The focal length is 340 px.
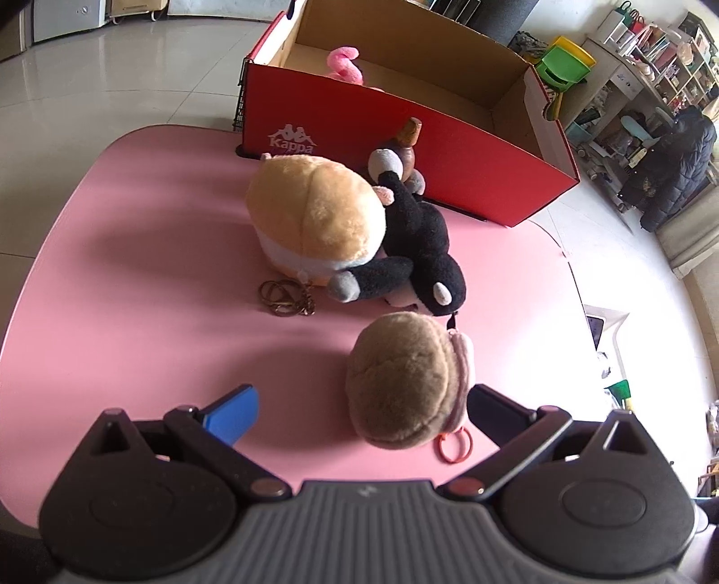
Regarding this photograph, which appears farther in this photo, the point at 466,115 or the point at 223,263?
the point at 466,115

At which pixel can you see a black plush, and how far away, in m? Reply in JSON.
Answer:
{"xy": [416, 238], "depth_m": 0.218}

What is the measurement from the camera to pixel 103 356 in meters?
0.167

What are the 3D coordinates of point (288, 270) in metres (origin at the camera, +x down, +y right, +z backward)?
(-0.025, -0.051, -0.212)

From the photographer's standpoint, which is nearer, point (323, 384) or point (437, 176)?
point (323, 384)

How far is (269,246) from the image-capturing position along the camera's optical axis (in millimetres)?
199

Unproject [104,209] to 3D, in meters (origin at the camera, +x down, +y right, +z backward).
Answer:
(-0.084, -0.220, -0.208)

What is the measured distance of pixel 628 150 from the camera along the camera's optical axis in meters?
1.526

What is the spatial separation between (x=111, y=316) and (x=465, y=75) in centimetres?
50.5

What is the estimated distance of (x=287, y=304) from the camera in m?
0.228

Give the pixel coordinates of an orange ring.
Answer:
(455, 446)

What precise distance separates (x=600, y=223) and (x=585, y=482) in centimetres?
159.4

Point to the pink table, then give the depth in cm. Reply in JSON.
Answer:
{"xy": [135, 292], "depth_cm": 19.3}

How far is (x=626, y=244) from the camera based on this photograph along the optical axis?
4.161 feet

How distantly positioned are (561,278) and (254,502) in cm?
42.3

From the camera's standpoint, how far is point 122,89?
599mm

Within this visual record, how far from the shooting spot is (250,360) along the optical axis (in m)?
0.204

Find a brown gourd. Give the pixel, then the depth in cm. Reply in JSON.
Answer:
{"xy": [407, 142], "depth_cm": 21.8}

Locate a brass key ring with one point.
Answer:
(286, 298)

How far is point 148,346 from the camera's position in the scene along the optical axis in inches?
7.17

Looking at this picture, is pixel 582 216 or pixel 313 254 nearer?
pixel 313 254

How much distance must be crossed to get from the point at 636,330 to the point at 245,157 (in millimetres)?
1331

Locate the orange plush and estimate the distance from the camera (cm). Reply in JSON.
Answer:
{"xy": [315, 220], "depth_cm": 17.0}
